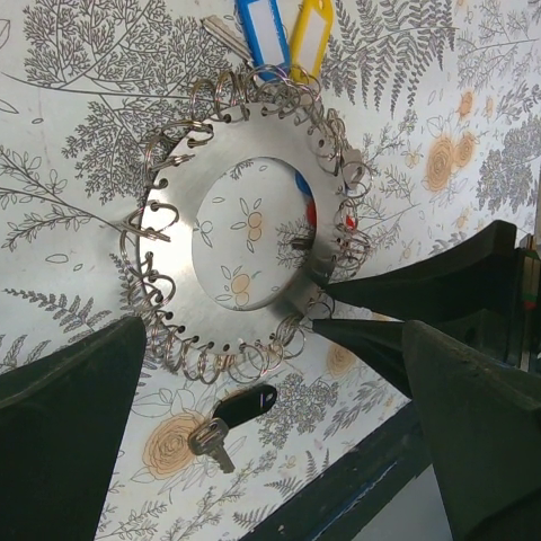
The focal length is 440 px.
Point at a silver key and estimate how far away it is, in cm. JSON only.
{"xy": [206, 440], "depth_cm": 26.3}
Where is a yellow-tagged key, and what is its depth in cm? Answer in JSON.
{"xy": [309, 44], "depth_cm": 23.5}
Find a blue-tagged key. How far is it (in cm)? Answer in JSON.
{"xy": [264, 47], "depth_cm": 21.5}
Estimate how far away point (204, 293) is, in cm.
23.5
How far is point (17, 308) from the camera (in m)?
0.175
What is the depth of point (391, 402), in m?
0.422
